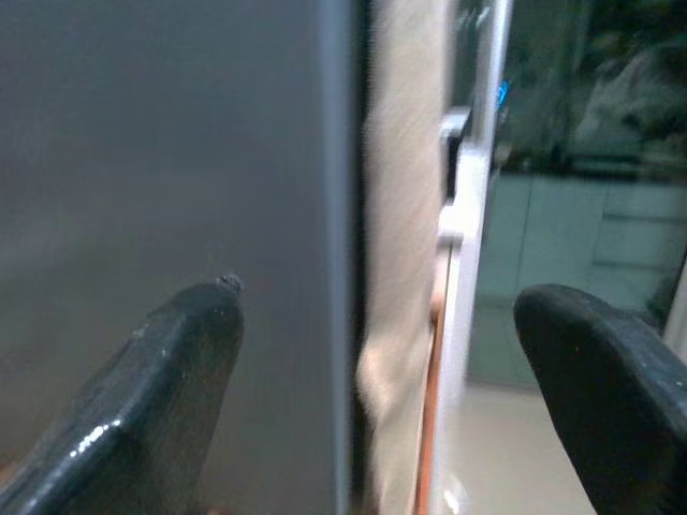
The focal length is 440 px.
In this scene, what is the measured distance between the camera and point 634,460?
0.063m

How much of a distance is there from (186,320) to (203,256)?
0.486 feet

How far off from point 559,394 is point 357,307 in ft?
0.507

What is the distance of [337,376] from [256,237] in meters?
0.084

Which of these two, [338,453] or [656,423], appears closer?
[656,423]

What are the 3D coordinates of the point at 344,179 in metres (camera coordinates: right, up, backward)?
(-0.002, 0.038, -0.205)

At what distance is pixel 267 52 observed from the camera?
0.582ft

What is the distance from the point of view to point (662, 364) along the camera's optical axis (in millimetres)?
63

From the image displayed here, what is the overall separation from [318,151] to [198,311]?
5.02 inches

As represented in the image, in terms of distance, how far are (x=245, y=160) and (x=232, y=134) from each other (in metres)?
0.012

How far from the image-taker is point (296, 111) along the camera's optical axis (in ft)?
0.607

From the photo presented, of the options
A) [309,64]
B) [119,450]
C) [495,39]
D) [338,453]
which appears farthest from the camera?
[495,39]

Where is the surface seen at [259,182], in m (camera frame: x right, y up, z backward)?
(-0.040, 0.035, -0.197)

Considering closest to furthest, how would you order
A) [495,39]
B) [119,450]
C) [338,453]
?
[119,450], [338,453], [495,39]

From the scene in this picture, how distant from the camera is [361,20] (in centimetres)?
19.7

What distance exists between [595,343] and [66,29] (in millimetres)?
228

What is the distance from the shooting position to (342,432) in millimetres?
247

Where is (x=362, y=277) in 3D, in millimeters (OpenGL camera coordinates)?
(7, -8, -233)

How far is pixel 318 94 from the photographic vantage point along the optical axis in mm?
185

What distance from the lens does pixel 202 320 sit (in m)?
0.076

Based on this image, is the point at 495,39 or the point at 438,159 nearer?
the point at 438,159

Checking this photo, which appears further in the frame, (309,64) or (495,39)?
(495,39)

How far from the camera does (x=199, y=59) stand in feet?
0.592
